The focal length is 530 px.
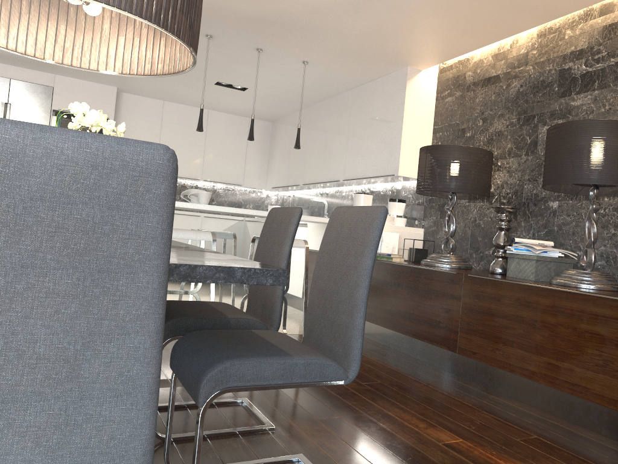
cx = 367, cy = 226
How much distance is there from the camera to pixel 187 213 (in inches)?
288

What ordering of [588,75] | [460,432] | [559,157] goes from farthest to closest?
[588,75]
[559,157]
[460,432]

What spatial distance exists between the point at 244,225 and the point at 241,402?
532 cm

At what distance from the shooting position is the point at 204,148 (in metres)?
7.66

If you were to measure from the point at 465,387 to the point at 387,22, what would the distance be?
269 cm

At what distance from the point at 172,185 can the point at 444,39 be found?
3.84 meters

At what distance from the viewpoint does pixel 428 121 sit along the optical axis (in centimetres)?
512

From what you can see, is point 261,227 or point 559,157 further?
point 261,227

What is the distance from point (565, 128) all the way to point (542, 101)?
3.49ft

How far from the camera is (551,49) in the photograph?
396 cm

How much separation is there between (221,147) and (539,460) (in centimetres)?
660

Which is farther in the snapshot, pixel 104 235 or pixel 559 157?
pixel 559 157

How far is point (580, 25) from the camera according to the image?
12.3 feet

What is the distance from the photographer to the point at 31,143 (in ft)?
2.33

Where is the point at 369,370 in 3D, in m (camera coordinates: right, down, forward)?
(0.01, 0.94, 3.47)

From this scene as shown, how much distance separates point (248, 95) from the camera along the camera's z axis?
662 cm

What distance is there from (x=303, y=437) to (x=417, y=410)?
2.38ft

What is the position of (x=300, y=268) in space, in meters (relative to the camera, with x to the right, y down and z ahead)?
(-0.73, 0.46, 5.83)

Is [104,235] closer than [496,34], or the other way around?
[104,235]

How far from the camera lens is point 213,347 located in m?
1.58

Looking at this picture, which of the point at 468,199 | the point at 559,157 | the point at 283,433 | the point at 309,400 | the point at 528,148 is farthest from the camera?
the point at 468,199

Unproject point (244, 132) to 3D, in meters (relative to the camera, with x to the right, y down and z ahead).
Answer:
(-1.83, -1.41, 7.94)

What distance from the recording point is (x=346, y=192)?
6525 millimetres
